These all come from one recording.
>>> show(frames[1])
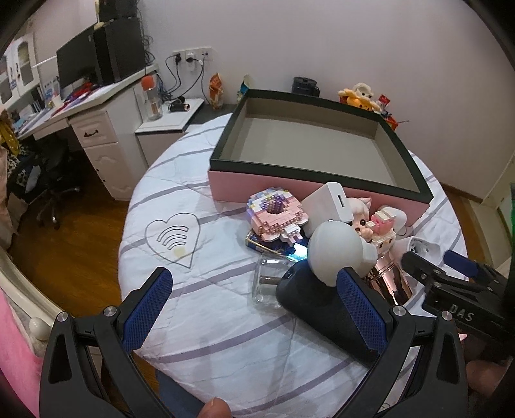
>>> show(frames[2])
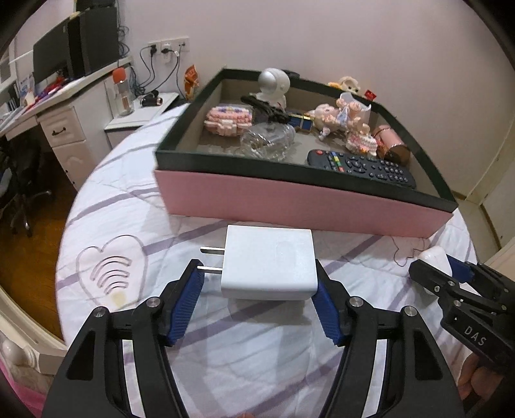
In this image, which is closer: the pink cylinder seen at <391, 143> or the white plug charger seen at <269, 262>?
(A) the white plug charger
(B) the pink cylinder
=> (A) the white plug charger
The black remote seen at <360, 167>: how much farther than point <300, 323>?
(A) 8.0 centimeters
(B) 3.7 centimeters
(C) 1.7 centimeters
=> (A) 8.0 centimeters
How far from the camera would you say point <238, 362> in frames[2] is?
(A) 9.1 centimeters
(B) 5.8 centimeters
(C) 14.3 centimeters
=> (A) 9.1 centimeters
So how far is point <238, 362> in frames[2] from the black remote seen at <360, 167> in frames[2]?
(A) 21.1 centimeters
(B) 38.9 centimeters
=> (A) 21.1 centimeters
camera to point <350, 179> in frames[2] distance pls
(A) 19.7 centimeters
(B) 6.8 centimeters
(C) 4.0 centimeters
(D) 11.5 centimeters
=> (D) 11.5 centimeters
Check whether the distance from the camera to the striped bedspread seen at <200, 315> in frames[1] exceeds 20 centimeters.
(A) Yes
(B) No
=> (B) No
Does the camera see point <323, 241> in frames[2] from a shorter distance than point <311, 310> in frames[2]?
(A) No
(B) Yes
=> (A) No
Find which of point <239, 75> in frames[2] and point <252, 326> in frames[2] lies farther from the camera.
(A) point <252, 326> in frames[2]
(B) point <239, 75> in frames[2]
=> (B) point <239, 75> in frames[2]
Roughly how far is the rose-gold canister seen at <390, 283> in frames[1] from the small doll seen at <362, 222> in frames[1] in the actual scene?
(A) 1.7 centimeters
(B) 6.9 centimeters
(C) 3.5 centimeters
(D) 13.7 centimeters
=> (B) 6.9 centimeters
